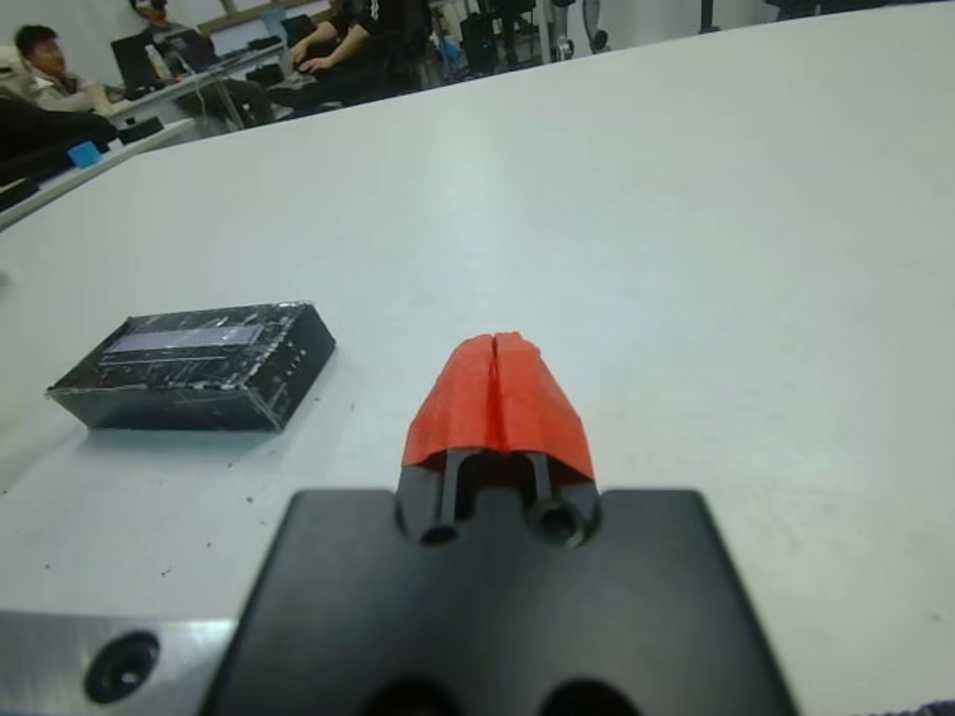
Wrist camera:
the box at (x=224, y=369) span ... 12 cm
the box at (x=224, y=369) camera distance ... 17 cm
